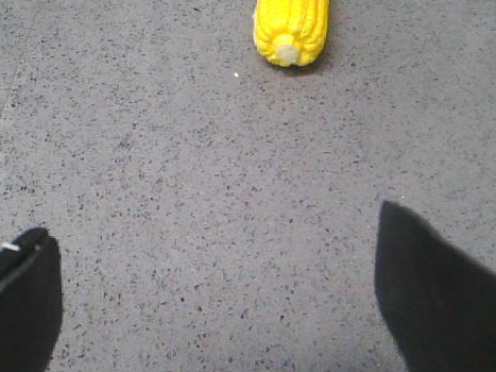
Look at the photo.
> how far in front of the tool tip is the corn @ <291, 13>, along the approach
9.6 inches
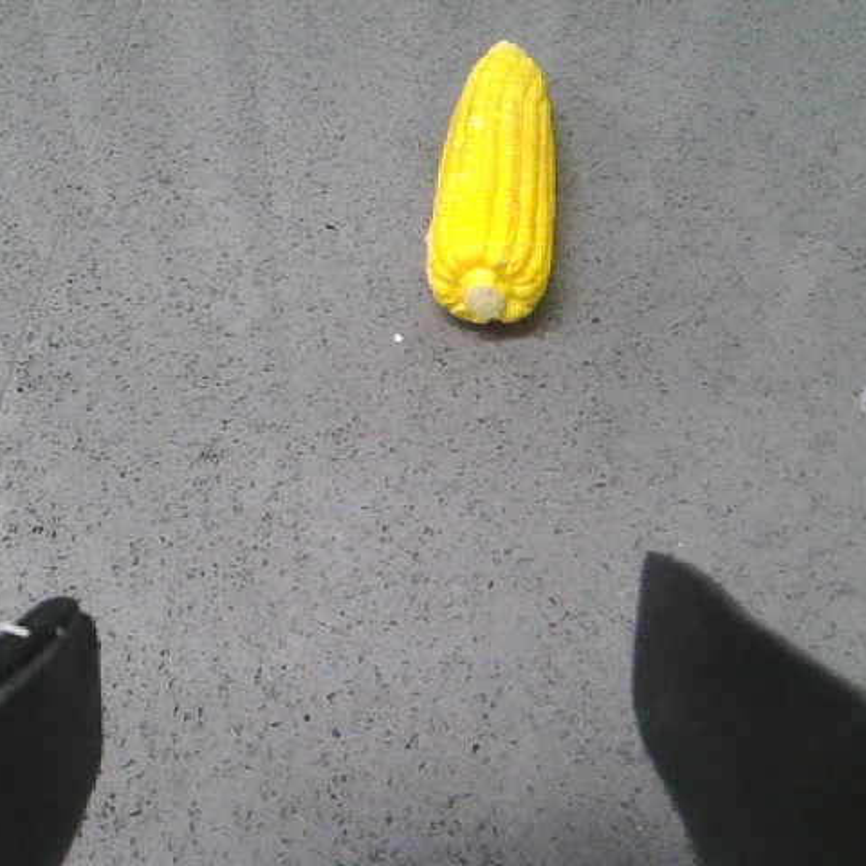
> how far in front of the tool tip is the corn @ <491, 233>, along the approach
9.6 inches
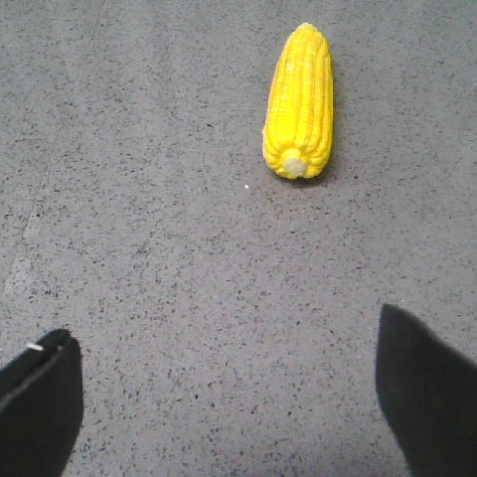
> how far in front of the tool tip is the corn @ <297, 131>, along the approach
9.5 inches
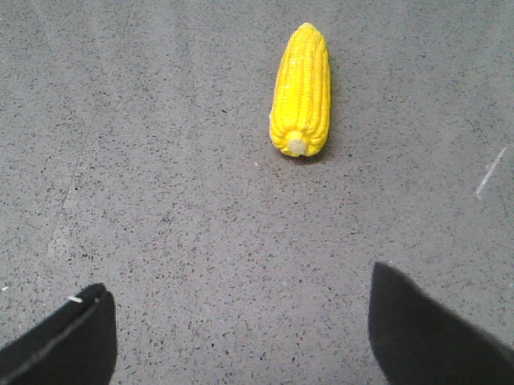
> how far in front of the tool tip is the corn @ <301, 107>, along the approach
9.8 inches
